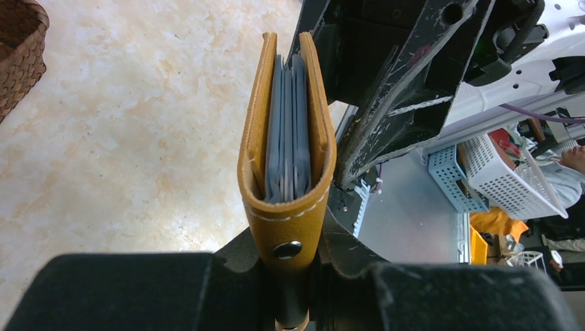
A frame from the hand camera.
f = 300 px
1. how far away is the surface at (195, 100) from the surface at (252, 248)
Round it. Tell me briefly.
About 36 centimetres.
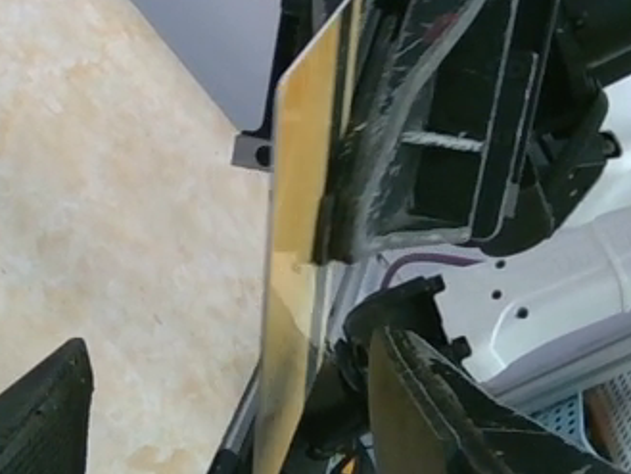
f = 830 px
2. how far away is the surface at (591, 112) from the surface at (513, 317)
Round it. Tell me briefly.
About 21 centimetres.
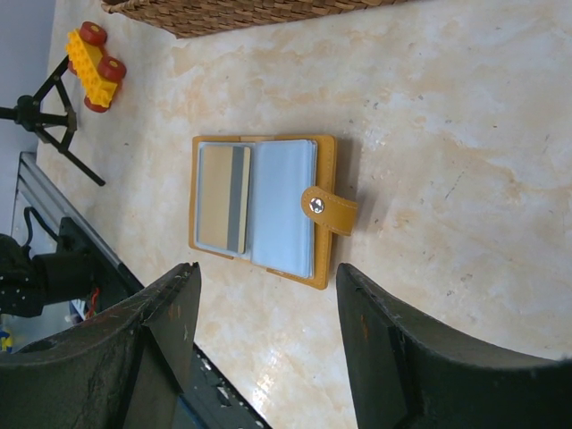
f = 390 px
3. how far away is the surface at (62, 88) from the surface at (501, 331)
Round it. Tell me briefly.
About 53 centimetres.
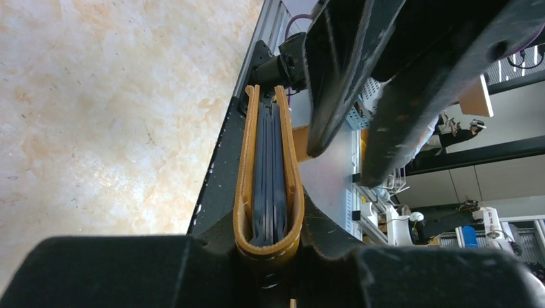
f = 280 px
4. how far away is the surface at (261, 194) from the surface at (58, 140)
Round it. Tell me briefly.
About 27 centimetres.
